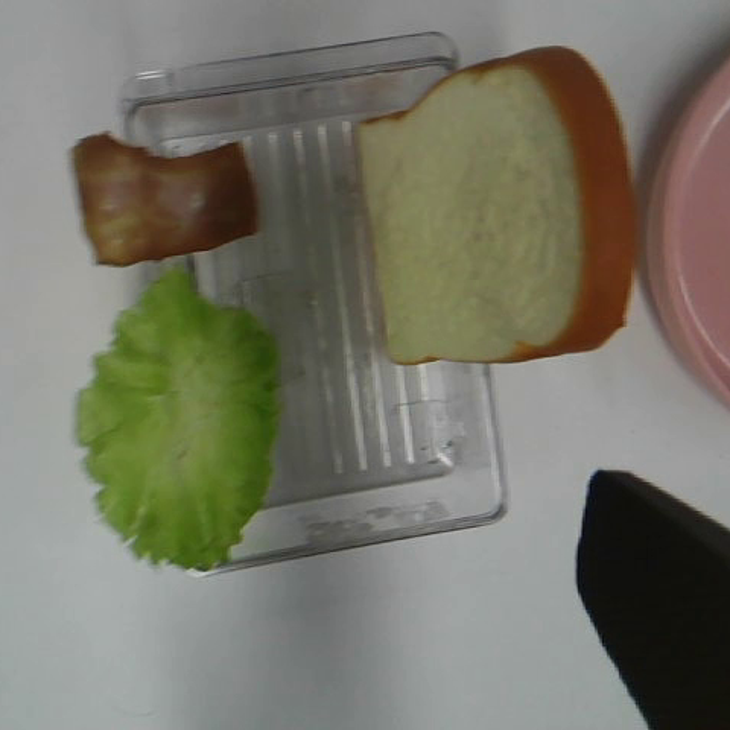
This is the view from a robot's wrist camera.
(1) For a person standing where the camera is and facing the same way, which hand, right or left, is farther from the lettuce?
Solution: right
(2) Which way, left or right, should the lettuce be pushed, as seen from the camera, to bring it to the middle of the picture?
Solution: right
